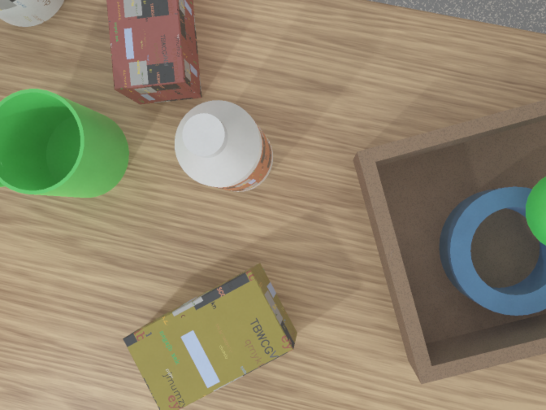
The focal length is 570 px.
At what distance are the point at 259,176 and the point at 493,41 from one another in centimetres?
26.0

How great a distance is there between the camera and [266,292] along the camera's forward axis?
1.644 feet

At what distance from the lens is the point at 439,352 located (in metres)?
0.50

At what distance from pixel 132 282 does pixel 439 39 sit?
383 mm

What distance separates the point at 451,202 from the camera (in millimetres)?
538

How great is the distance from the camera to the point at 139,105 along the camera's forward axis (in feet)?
1.87

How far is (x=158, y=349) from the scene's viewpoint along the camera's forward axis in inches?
19.44

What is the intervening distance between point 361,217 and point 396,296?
0.10 meters

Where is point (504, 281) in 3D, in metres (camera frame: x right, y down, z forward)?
(0.218, 0.072, 0.532)

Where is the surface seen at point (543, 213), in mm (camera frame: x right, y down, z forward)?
(209, 7, 434)

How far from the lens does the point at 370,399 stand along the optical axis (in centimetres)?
54.5

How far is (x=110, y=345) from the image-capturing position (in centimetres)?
56.9

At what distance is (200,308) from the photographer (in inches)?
19.33

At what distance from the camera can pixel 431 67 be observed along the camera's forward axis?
21.42 inches

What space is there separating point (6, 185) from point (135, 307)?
0.568ft

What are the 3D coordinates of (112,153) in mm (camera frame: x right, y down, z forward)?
(-148, -47, 527)

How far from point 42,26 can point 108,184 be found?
0.589 ft
